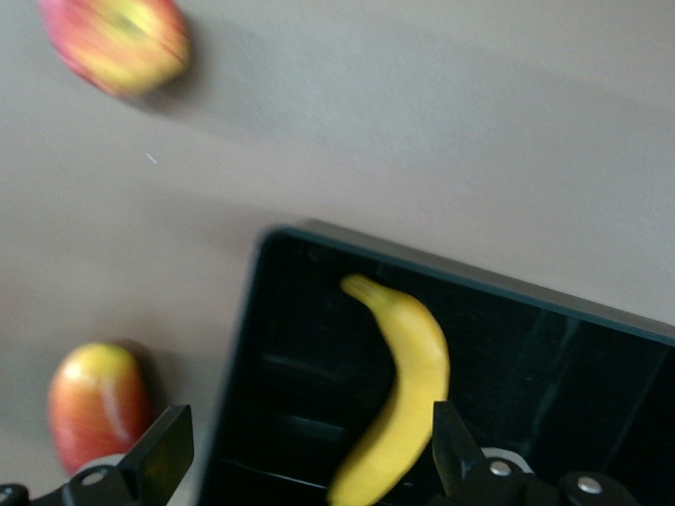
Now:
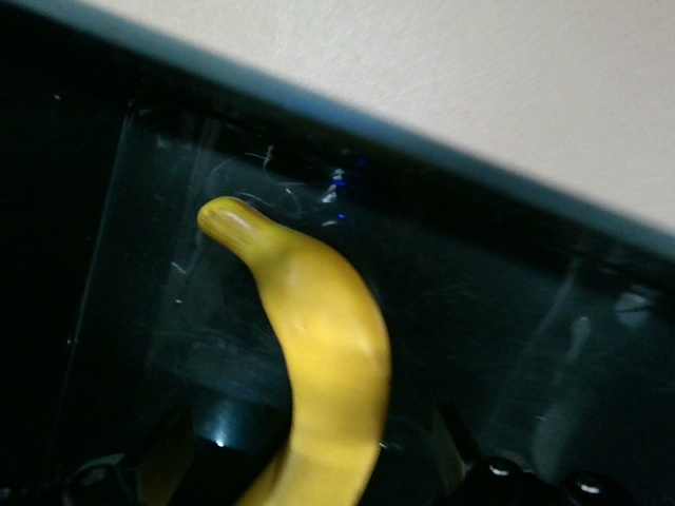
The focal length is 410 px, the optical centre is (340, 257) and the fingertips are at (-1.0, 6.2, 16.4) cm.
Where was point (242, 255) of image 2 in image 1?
[366, 303]
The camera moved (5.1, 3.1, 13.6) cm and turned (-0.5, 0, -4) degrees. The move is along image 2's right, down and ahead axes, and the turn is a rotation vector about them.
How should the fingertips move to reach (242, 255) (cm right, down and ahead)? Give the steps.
Same point in image 1: (366, 303)
Lens distortion: small
With the camera's turn undone = (366, 303) rotated by (0.5, 0, 4) degrees = (363, 301)
Parallax in x = 363 - 242 = 121 px
Pixels from centre = 363 - 340 = 23 px
Depth = (focal length · move right - pixels from centre · move ahead) / parallax = (410 · 5.1 - 23 · 13.6) / 121 = (2091 - 312.8) / 121 = 1778.2 / 121 = 14.7 cm
Right of the camera = (x - centre x) · depth / focal length = (242 - 340) · 14.7 / 410 = -3.5 cm
Down from the camera = (y - centre y) · depth / focal length = (255 - 257) · 14.7 / 410 = -0.1 cm
From the fingertips = (right, down, depth) - fingertips = (-3.5, -0.1, 14.7) - (-1.0, 6.2, 16.4) = (-2.5, -6.3, -1.7) cm
Would closing now pinch that exact spot? no
